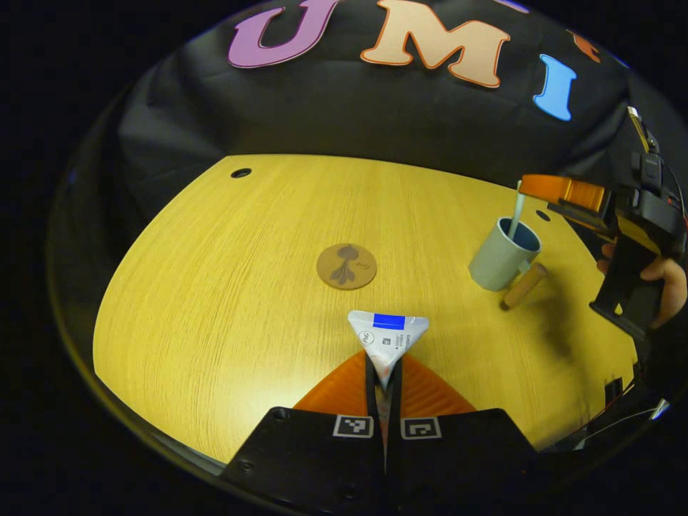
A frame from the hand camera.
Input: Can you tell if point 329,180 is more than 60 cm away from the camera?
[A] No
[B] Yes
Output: A
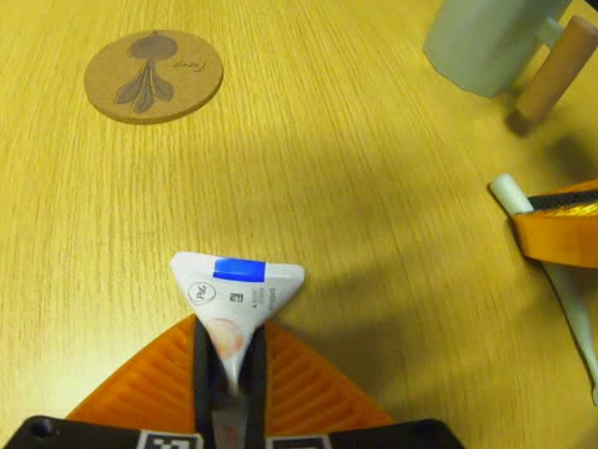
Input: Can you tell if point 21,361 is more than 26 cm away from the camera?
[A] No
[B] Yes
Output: A
